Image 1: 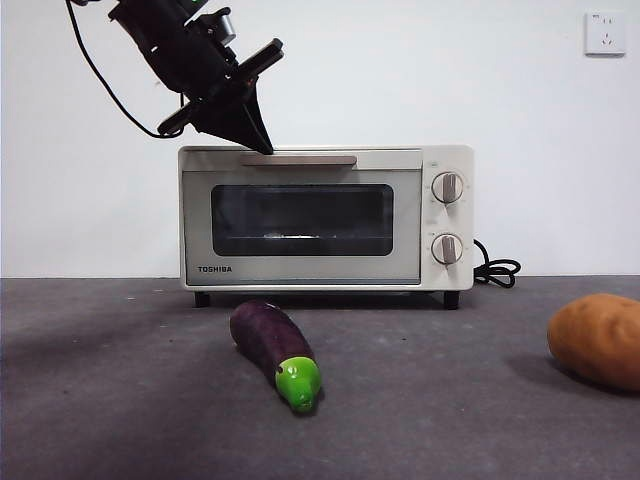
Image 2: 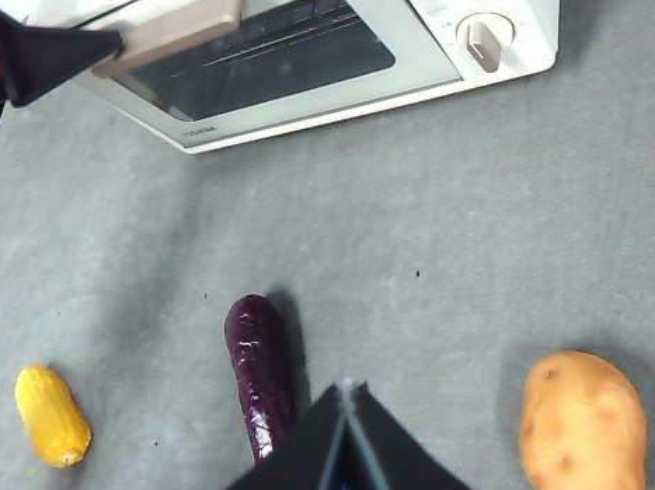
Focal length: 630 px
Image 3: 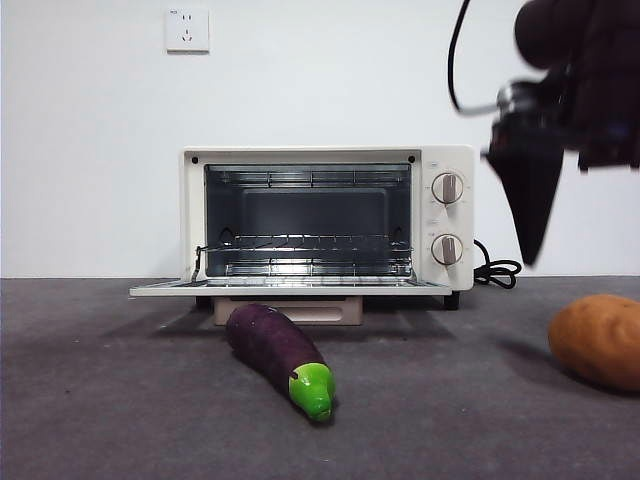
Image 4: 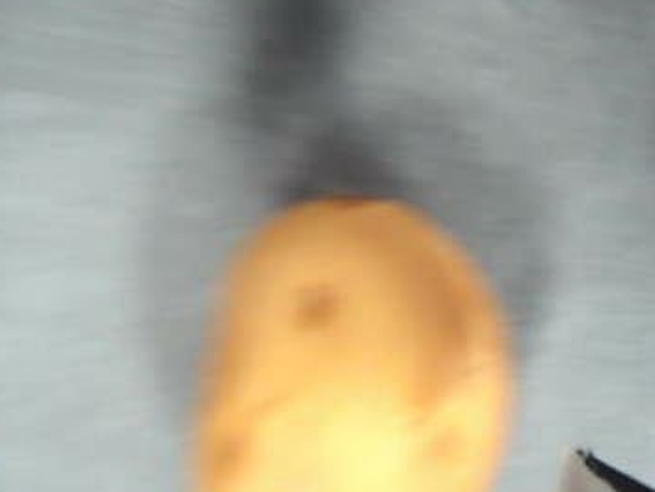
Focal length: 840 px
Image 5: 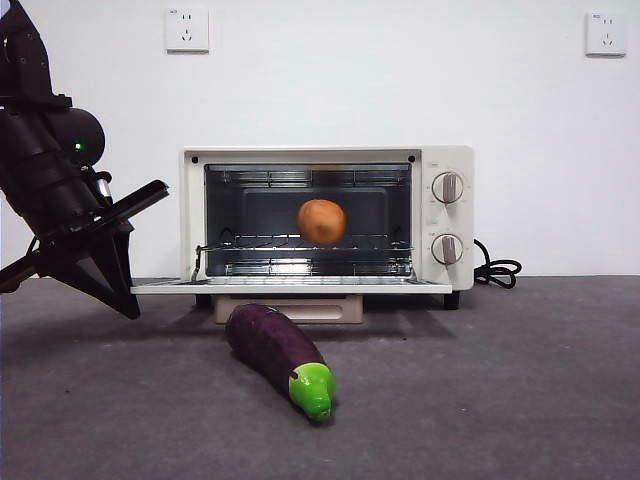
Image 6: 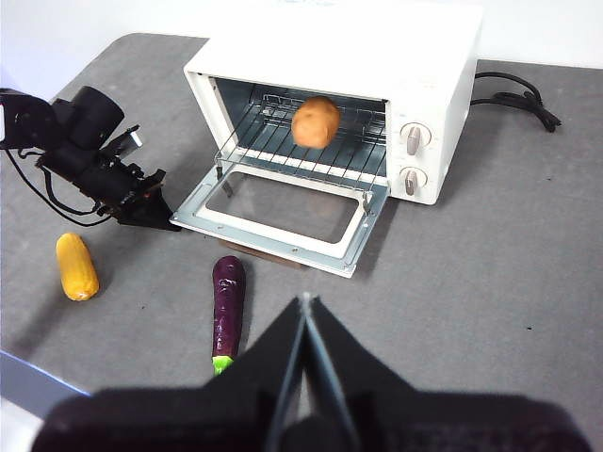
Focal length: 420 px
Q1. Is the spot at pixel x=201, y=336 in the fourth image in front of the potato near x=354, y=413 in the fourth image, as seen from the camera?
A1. No

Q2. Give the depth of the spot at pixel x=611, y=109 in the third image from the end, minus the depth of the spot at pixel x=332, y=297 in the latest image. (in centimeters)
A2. -37.7

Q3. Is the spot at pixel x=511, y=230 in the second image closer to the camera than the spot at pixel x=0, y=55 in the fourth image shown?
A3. No

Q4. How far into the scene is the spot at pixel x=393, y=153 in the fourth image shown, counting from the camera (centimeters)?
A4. 20.2

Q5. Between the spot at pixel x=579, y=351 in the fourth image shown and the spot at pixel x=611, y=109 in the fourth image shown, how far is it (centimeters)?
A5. 5.8

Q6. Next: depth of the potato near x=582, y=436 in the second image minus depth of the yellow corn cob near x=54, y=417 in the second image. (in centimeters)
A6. -27.5

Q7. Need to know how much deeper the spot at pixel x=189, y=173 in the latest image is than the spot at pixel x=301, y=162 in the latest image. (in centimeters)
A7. 9.9

